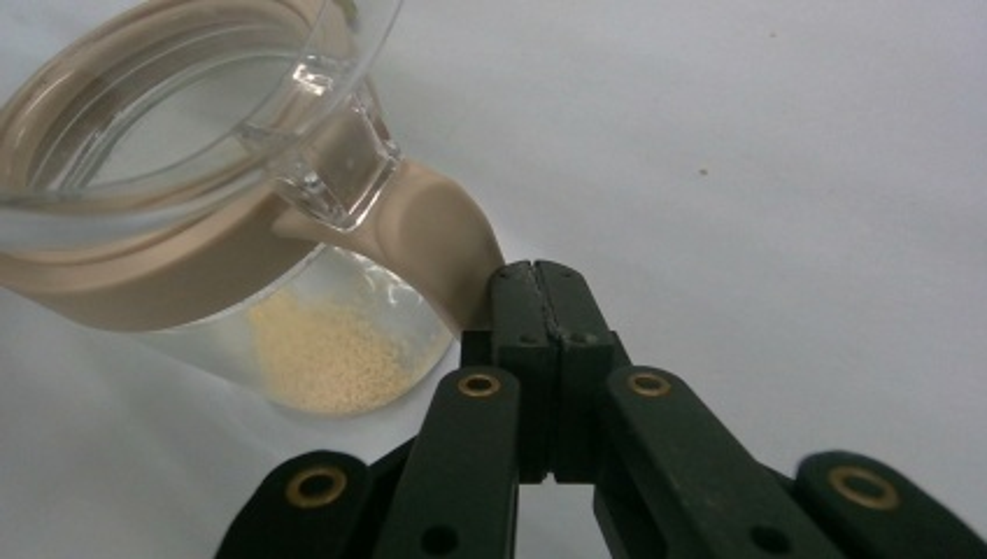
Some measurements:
To fit around the little yellowish powder, the fingers should spread 4 cm.
